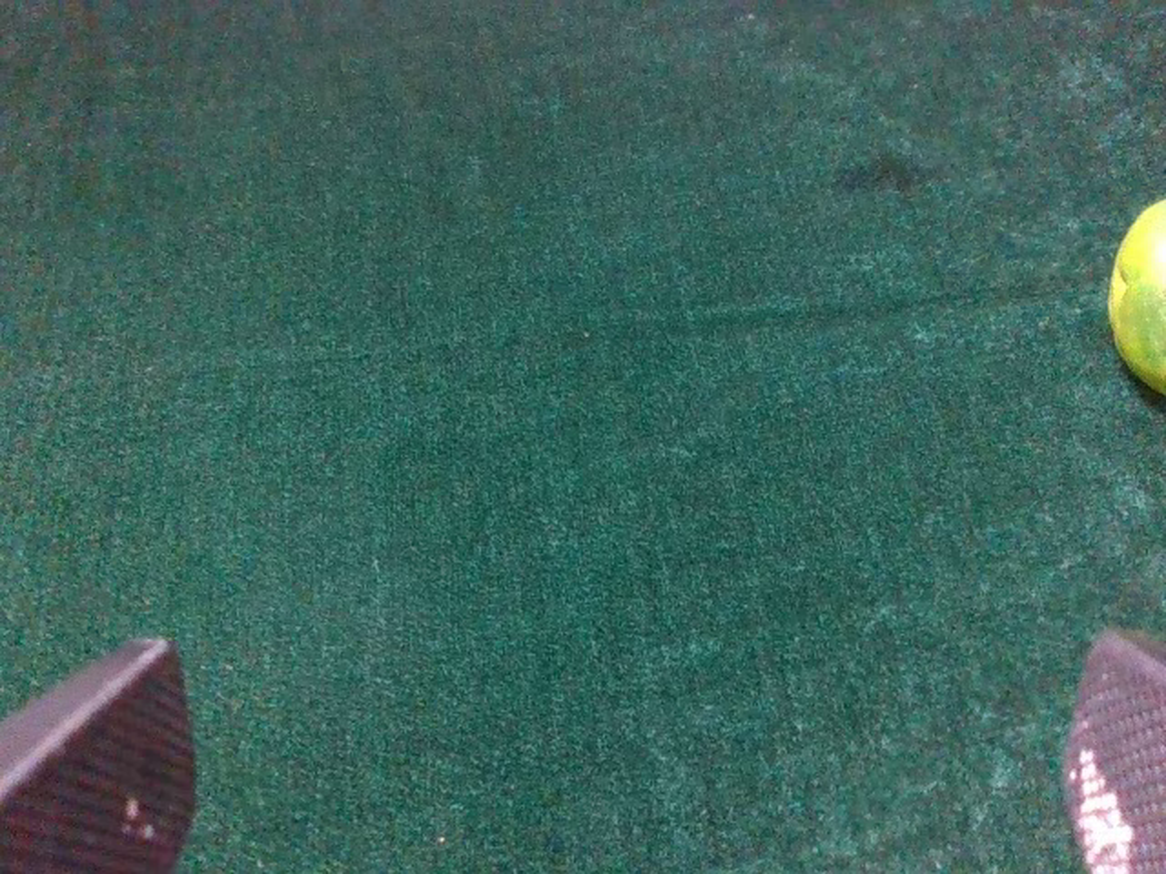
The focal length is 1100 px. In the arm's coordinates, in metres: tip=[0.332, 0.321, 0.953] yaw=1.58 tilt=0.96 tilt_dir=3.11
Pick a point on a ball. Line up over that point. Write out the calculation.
Ball: at (1139, 264)
Spot straight below the gripper: below the picture
Offset right in the picture ≈ 0.211 m
Offset up in the picture ≈ 0.231 m
Picture right, in the arm's axes = (cos(yaw), sin(yaw)) = (cos(1.58), sin(1.58)) = (-0.009, 1.000)
Picture up, in the arm's axes = (-sin(yaw), cos(yaw)) = (-1.000, -0.009)
Move = offset right × picture right + offset up × picture up = 0.211 × (-0.009, 1.000) + 0.231 × (-1.000, -0.009) = (-0.233, 0.209) m
Goal = tip + move = (0.332, 0.321) + (-0.233, 0.209) = (0.099, 0.530) m
Distance to move = √((-0.233)² + 0.209²) = 0.313 m
Lined up before the move (within 0.02 m)? 0.313 ≥ 0.02, so no
